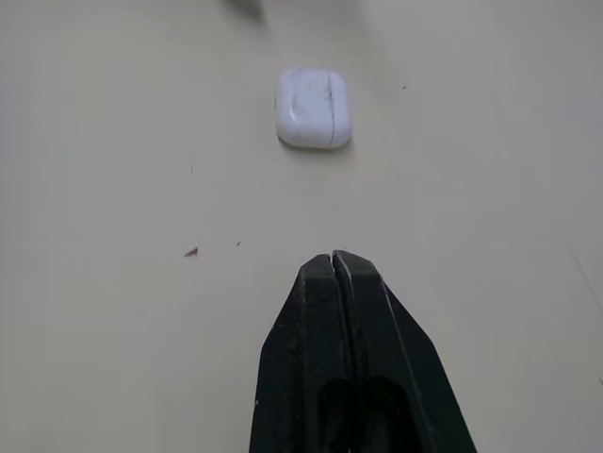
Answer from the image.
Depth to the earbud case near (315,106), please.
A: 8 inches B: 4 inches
A: 8 inches

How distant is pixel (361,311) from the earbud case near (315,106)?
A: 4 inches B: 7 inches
B: 7 inches

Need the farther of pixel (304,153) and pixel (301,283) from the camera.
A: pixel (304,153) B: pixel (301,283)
A: pixel (304,153)

